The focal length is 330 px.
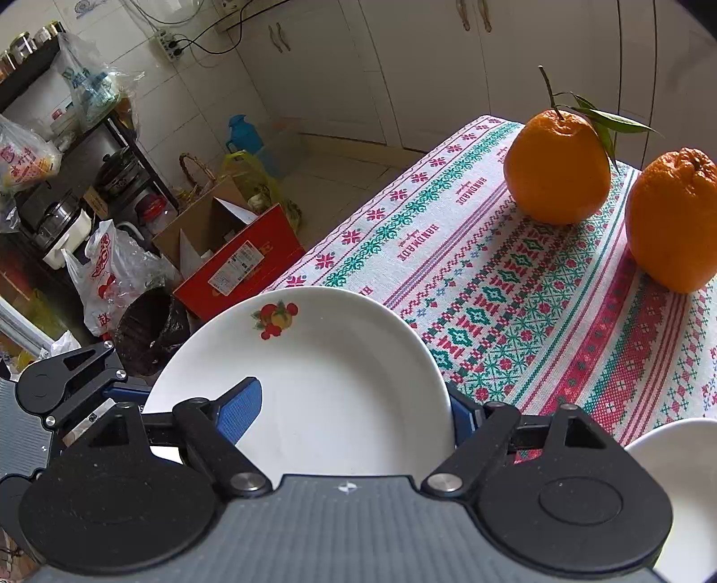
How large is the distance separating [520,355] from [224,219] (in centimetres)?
95.5

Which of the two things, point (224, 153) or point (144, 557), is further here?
point (224, 153)

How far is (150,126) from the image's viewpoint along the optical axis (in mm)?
1195

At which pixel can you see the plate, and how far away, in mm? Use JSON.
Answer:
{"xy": [331, 381], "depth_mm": 165}

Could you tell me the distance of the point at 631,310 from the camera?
0.503 feet

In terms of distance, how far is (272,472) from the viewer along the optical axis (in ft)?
0.485

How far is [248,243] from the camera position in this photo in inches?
28.05

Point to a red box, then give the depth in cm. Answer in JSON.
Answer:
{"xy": [238, 264], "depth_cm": 72.6}

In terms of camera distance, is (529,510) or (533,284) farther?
(533,284)

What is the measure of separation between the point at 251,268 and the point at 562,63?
92.0 cm

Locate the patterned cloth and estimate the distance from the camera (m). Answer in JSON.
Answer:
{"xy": [515, 291], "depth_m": 0.188}

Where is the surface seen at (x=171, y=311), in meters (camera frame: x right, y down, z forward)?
(-0.440, 0.008, 0.752)

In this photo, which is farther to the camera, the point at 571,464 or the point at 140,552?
the point at 571,464

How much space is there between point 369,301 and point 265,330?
0.215 ft

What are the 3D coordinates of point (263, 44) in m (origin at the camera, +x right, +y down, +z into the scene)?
(-0.376, -1.171, 1.108)

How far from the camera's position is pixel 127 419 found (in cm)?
7.6

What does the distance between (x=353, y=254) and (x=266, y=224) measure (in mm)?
528

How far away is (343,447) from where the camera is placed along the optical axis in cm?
14.5

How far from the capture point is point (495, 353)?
0.566 feet

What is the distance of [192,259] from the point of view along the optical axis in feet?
2.605
